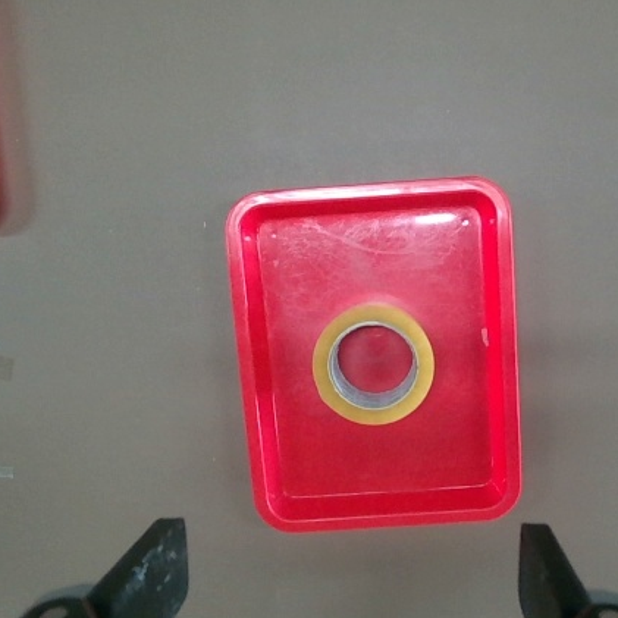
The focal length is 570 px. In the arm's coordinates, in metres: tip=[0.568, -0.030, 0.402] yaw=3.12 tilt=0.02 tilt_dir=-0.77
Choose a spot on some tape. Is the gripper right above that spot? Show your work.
Tape: pixel (373, 363)
Spot straight below the gripper: (386, 346)
Offset right in the picture ≈ -0.013 m
Offset up in the picture ≈ -0.017 m
Picture right, in the arm's axes = (cos(yaw), sin(yaw)) = (cos(3.12), sin(3.12)) = (-1.000, 0.022)
Picture up, in the arm's axes = (-sin(yaw), cos(yaw)) = (-0.022, -1.000)
Move = offset right × picture right + offset up × picture up = -0.013 × (-1.000, 0.022) + (-0.017) × (-0.022, -1.000) = (0.013, 0.017) m
New position = tip + move = (0.568, -0.030) + (0.013, 0.017) = (0.581, -0.013) m
Length of the move = √(0.013² + 0.017²) = 0.021 m
Lined up (within 0.02 m)? 0.021 ≥ 0.02, so no
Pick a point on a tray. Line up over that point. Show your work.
Tray: pixel (262, 461)
Spot straight below the gripper: (386, 346)
Offset right in the picture ≈ -0.125 m
Offset up in the picture ≈ -0.111 m
Picture right, in the arm's axes = (cos(yaw), sin(yaw)) = (cos(3.12), sin(3.12)) = (-1.000, 0.022)
Picture up, in the arm's axes = (-sin(yaw), cos(yaw)) = (-0.022, -1.000)
Move = offset right × picture right + offset up × picture up = -0.125 × (-1.000, 0.022) + (-0.111) × (-0.022, -1.000) = (0.127, 0.108) m
New position = tip + move = (0.568, -0.030) + (0.127, 0.108) = (0.695, 0.078) m
Length of the move = √(0.127² + 0.108²) = 0.167 m
Lined up to begin with (within 0.02 m)? 0.167 ≥ 0.02, so no
